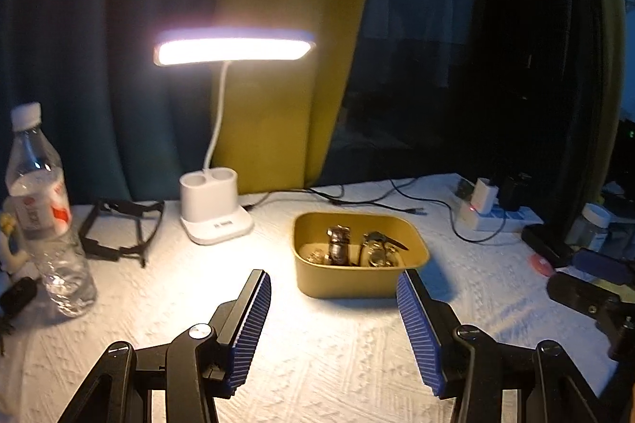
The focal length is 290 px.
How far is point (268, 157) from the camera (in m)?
0.501
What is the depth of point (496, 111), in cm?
95.6
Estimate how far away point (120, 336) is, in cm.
21.5
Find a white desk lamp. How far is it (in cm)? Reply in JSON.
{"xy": [214, 216], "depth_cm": 41.7}
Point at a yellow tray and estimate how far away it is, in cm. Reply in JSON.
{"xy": [317, 281], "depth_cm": 31.0}
